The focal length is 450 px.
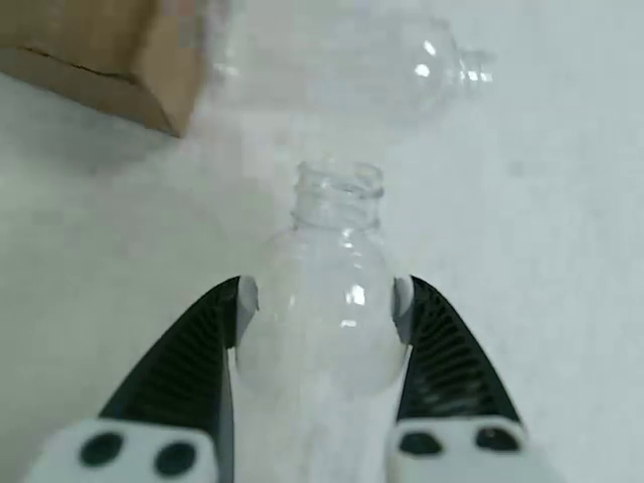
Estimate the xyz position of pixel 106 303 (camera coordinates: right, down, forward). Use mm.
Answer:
(-96, 26, 194)

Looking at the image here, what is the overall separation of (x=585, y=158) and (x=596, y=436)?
12.7cm

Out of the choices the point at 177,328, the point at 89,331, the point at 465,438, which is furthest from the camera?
the point at 89,331

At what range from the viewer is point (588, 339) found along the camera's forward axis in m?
0.208

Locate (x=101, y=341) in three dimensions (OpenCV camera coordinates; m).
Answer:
(-0.097, 0.042, 0.192)

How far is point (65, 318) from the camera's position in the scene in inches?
7.55

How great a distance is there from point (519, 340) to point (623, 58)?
14.9cm

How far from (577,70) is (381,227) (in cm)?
12.4

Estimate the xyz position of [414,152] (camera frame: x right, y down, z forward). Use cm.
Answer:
(3.8, -4.2, 21.2)

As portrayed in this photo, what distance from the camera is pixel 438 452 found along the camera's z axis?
0.242 ft

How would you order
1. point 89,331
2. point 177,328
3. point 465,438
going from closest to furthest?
point 465,438
point 177,328
point 89,331

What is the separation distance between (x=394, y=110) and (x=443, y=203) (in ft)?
0.162

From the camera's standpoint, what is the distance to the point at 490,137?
21.5 centimetres

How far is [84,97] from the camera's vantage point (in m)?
0.190

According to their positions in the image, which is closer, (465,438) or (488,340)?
(465,438)

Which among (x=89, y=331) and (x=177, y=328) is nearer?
(x=177, y=328)

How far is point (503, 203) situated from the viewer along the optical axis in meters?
0.212

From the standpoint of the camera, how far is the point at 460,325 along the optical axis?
11.1 cm

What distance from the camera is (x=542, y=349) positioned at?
206 millimetres

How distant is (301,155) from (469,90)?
86mm

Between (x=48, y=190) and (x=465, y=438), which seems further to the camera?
(x=48, y=190)

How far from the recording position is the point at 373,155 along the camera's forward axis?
0.210 meters

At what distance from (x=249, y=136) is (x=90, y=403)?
0.132m
